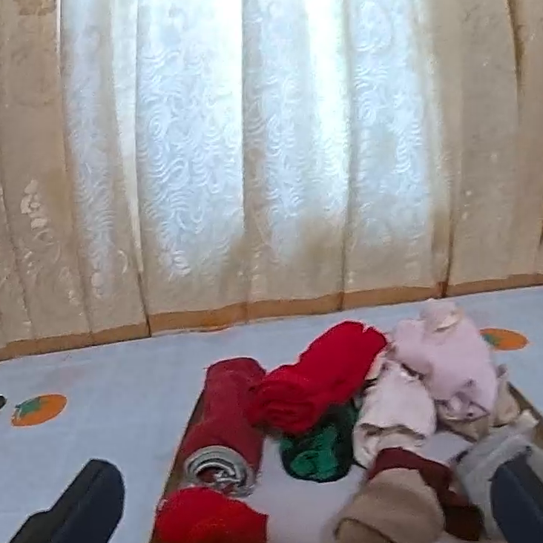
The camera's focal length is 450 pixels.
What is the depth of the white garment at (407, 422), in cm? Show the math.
Actual size ≈ 6.0 cm
Edges: (361, 408), (434, 431)
Size in the image = √((434 - 361)² + (431 - 408)²) = 77 px
Depth = focal length × actual size / size in the image = 450 × 6.0 / 77 = 35.1 cm
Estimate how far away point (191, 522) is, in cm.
25.2
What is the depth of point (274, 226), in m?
0.650
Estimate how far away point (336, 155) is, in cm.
63.2
